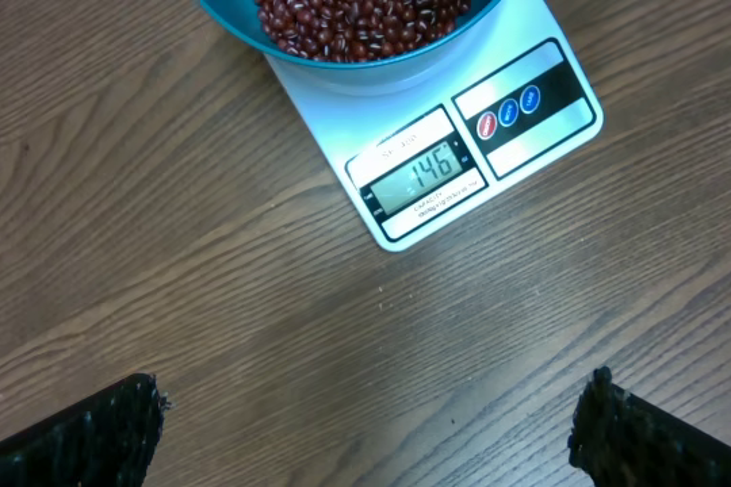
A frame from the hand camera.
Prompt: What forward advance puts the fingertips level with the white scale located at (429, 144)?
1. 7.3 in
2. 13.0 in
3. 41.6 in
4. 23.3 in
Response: 1

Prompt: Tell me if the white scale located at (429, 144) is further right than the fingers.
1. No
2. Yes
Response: 2

